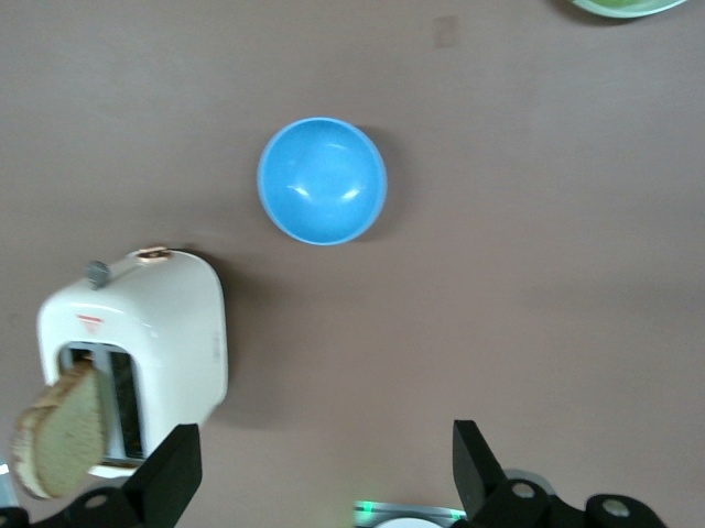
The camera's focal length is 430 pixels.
### Relative to the white toaster, is steering to the left a move away from or toward it?
toward

### If the robot turns its camera a little to the left, does the white toaster move toward the middle of the view?
yes

